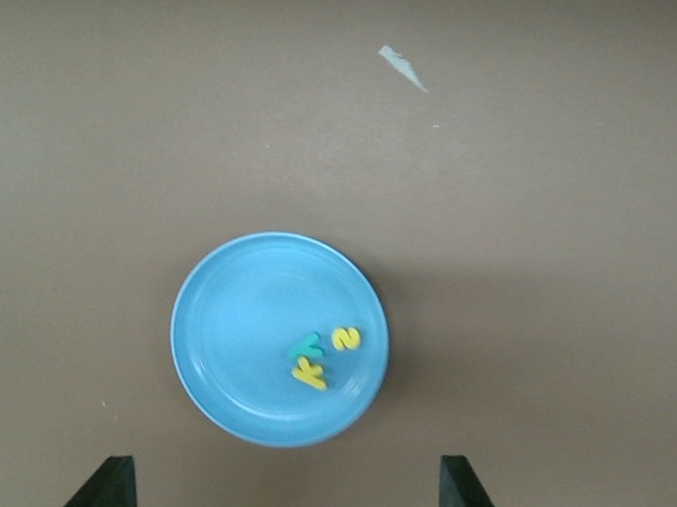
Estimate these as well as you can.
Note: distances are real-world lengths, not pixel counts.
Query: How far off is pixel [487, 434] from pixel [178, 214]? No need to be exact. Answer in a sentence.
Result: The distance of pixel [178, 214] from pixel [487, 434] is about 35 cm.
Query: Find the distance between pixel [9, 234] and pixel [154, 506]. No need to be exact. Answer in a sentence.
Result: A string stretched from pixel [9, 234] to pixel [154, 506] would measure 31 cm.
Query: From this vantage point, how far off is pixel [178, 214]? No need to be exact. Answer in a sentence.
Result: The image puts pixel [178, 214] at a depth of 48 cm.
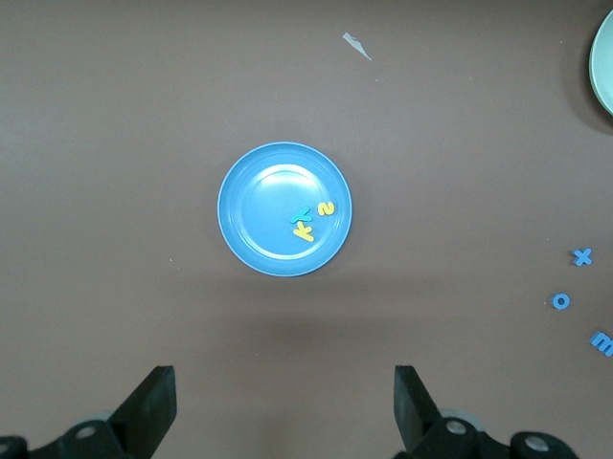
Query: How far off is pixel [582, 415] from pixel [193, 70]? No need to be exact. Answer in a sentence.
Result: The distance of pixel [193, 70] from pixel [582, 415] is about 81 cm.
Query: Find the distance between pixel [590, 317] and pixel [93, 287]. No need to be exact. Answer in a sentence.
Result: A string stretched from pixel [590, 317] to pixel [93, 287] would measure 78 cm.
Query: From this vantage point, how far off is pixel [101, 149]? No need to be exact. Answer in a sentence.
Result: The image puts pixel [101, 149] at a depth of 57 cm.
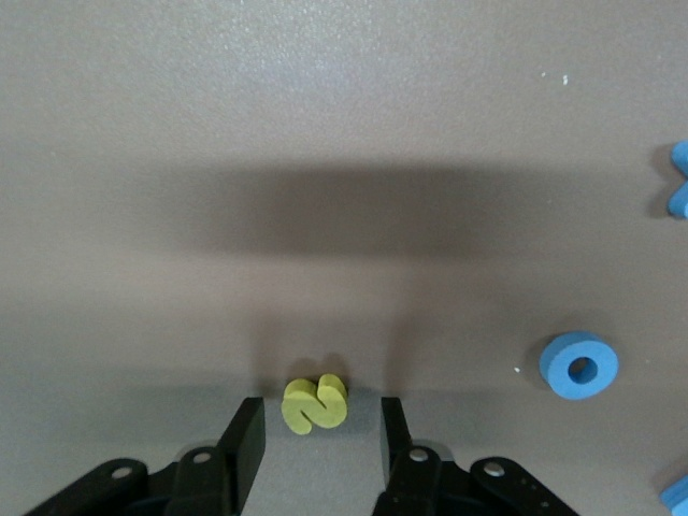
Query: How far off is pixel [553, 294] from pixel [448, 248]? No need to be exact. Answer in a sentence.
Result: The distance of pixel [448, 248] from pixel [553, 294] is about 4 cm.
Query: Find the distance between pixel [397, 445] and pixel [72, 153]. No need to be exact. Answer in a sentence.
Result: A string stretched from pixel [397, 445] to pixel [72, 153] would measure 14 cm.
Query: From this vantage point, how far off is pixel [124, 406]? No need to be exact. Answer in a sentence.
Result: The image puts pixel [124, 406] at a depth of 16 cm.
